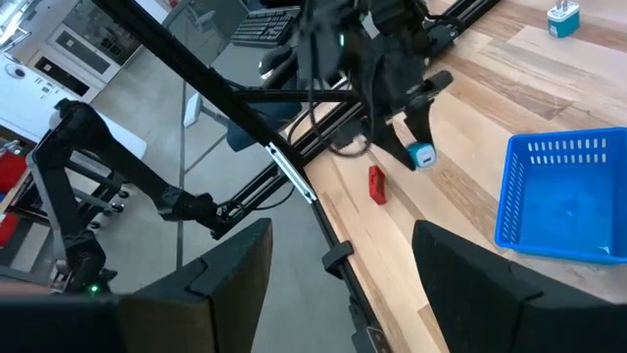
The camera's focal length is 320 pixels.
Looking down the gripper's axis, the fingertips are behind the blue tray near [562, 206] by 0.25 meters.
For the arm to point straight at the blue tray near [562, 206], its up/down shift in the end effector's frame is 0.11 meters down.
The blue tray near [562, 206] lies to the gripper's right.
